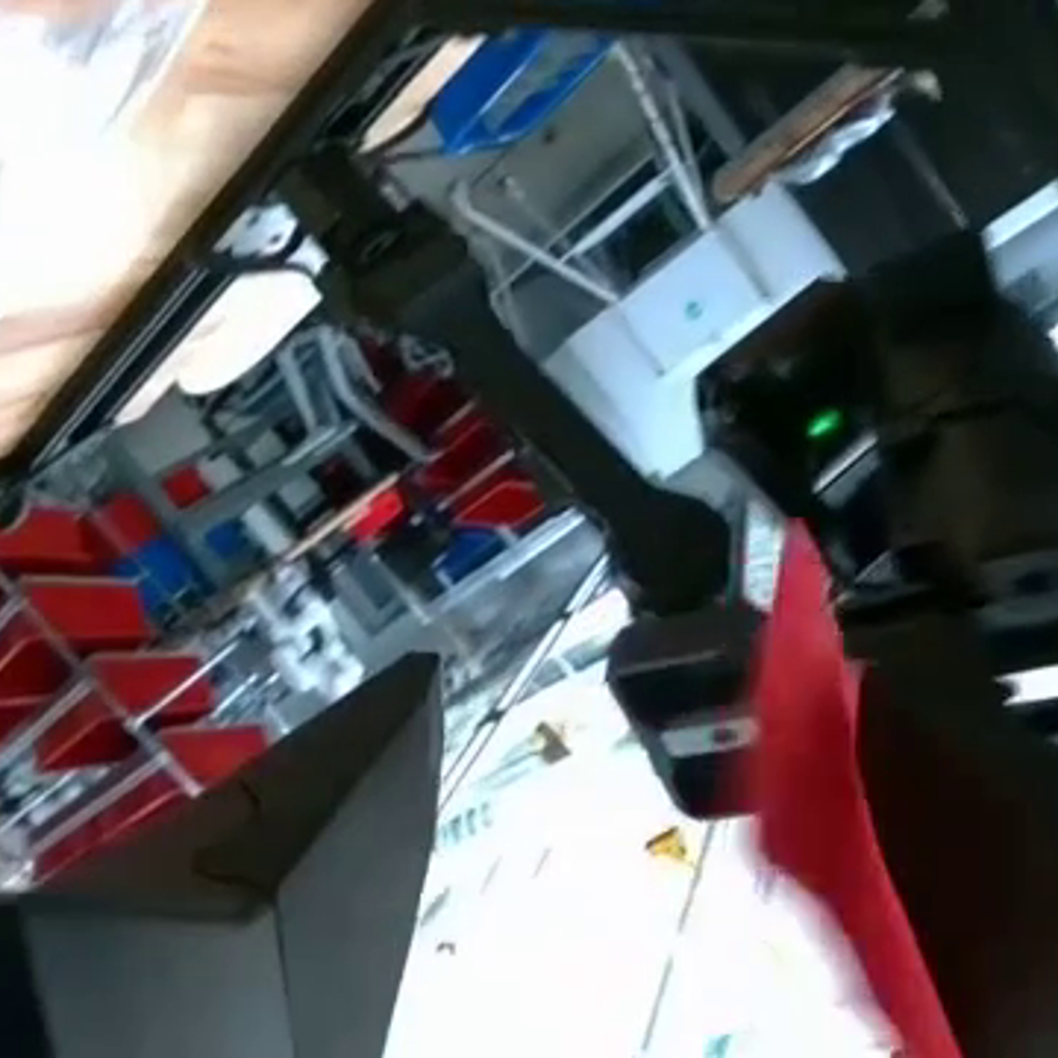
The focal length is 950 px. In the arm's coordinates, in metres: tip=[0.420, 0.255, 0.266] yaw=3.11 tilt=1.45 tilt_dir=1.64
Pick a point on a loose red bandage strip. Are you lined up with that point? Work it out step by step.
Loose red bandage strip: at (821, 750)
Spot straight below the gripper: above the picture
Offset right in the picture ≈ 0.009 m
Offset up in the picture ≈ 0.002 m
Picture right, in the arm's axes = (cos(yaw), sin(yaw)) = (cos(3.11), sin(3.11)) = (-1.000, 0.032)
Picture up, in the arm's axes = (-sin(yaw), cos(yaw)) = (-0.032, -1.000)
Move = offset right · picture right + offset up · picture up = 0.009 · (-1.000, 0.032) + 0.002 · (-0.032, -1.000) = (-0.009, -0.002) m
New position = tip + move = (0.420, 0.255) + (-0.009, -0.002) = (0.411, 0.253) m
Length of the move = √((-0.009)² + (-0.002)²) = 0.009 m
Lined up (within 0.02 m)? 0.009 < 0.02, so yes
